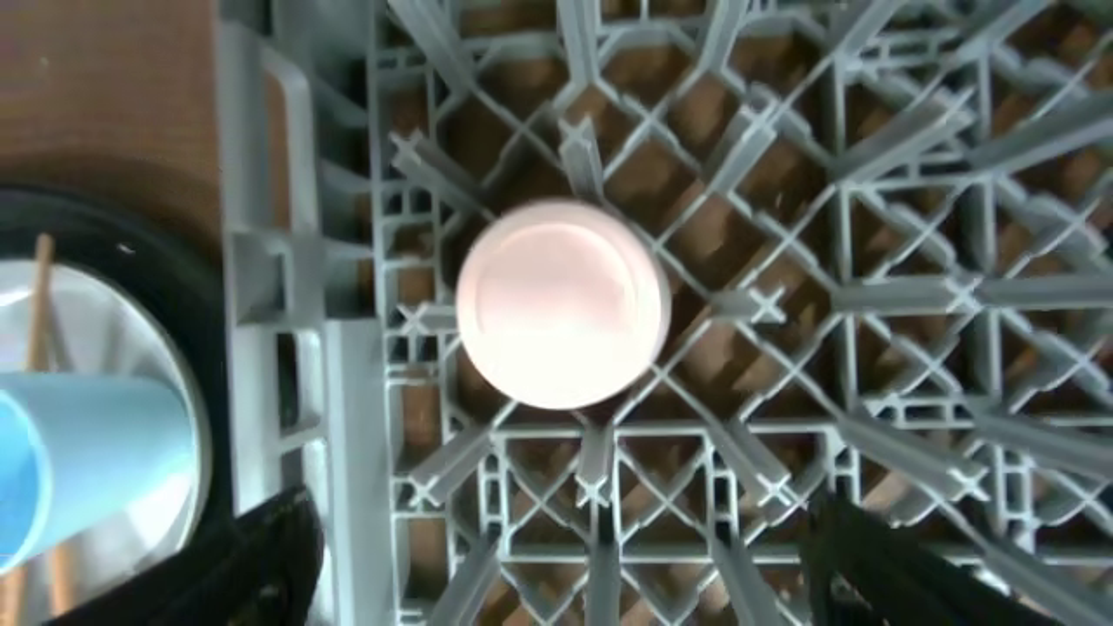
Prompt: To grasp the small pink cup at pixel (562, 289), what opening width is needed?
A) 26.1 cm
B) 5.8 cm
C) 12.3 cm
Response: B

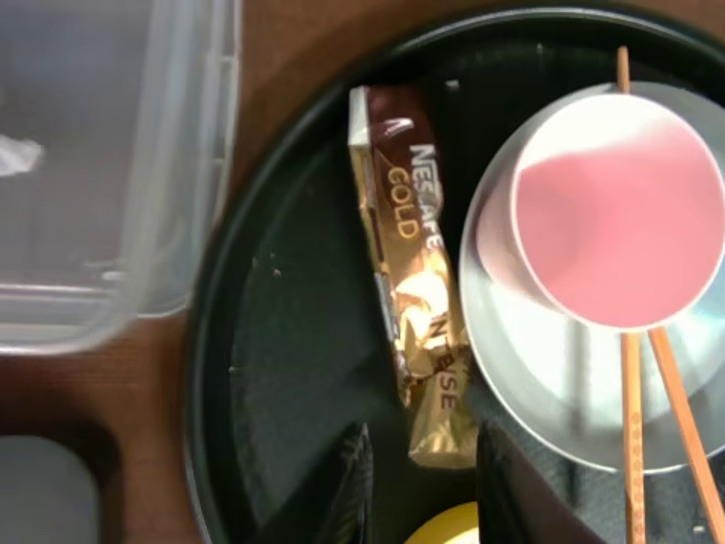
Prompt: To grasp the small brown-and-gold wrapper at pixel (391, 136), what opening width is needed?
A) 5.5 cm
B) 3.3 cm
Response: B

